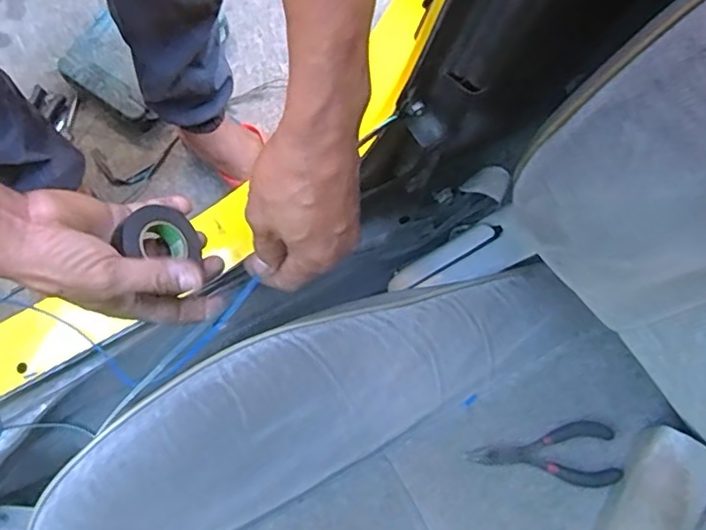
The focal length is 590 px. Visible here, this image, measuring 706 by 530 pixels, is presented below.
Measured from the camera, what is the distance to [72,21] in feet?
3.23

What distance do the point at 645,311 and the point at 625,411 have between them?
0.11 meters

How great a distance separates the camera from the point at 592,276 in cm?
41.0

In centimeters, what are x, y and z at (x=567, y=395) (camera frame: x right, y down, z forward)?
(16.9, 10.4, 47.9)

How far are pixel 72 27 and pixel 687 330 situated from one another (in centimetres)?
100.9

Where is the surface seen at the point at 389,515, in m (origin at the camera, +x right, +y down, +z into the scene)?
(0.026, 0.177, 0.419)

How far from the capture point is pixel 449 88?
0.39m

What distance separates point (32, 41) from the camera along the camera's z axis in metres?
0.97

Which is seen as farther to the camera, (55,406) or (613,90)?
(55,406)

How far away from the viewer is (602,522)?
0.44 metres

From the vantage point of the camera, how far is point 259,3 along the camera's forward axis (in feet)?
3.34

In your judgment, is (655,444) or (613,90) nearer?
(613,90)

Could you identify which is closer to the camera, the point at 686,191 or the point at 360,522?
the point at 686,191

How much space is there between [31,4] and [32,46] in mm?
79

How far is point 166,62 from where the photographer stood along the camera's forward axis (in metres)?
0.69

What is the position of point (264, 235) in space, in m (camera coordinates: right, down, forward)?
(-0.058, -0.019, 0.386)

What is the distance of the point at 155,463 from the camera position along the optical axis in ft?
1.20

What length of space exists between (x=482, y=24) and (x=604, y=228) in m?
0.14

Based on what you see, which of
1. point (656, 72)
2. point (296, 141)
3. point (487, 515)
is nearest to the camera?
point (656, 72)

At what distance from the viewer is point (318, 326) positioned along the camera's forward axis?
1.392 feet

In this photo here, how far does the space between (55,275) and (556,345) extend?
387 millimetres

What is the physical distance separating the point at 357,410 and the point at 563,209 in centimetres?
18.9

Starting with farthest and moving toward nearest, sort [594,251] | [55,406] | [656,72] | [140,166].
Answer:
[140,166]
[55,406]
[594,251]
[656,72]
